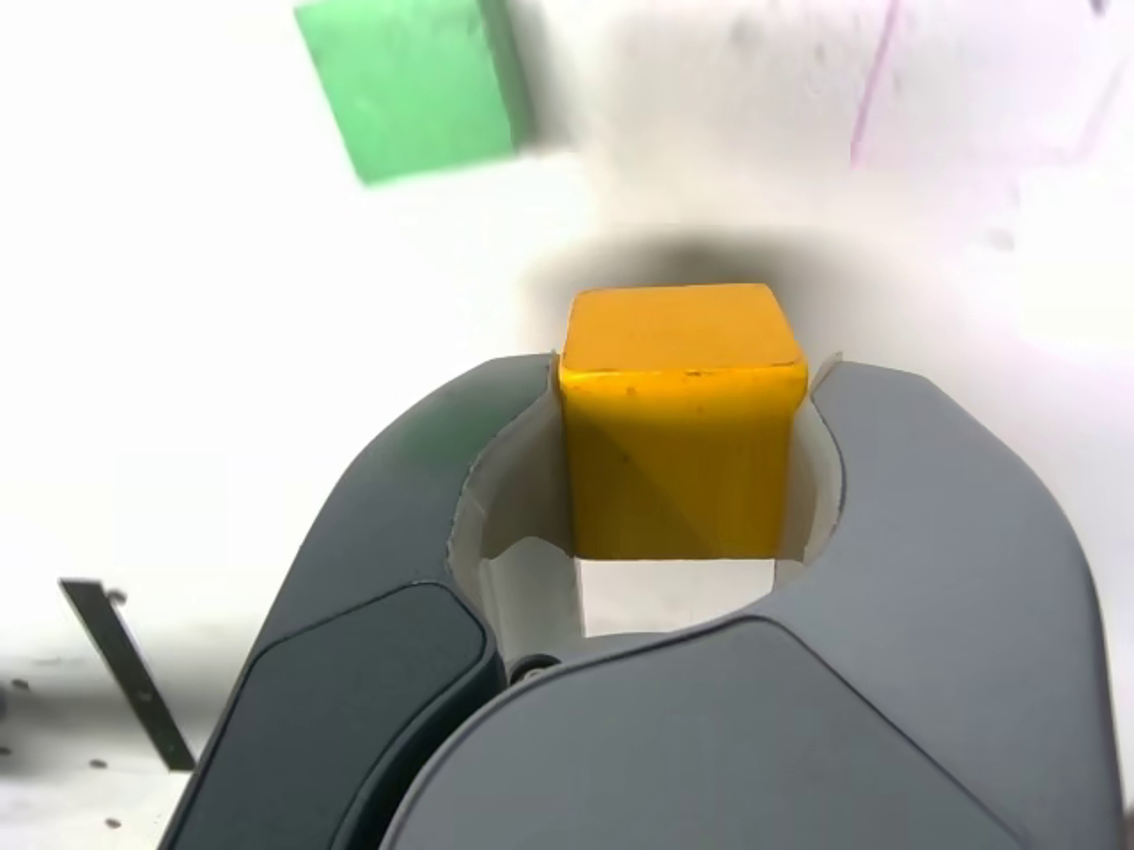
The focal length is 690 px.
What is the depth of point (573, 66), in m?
0.18
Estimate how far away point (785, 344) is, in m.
0.11
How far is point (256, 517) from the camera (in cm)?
27.7
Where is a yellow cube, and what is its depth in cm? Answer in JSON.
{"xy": [683, 379], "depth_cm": 10.7}
